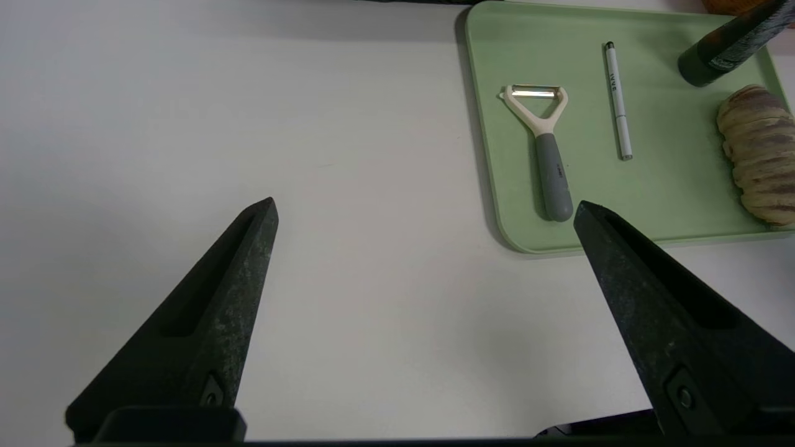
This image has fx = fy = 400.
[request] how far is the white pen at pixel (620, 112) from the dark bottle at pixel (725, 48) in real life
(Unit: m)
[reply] 0.119 m
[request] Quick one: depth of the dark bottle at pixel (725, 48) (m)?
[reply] 0.403 m
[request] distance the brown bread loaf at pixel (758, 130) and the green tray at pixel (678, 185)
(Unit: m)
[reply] 0.095 m
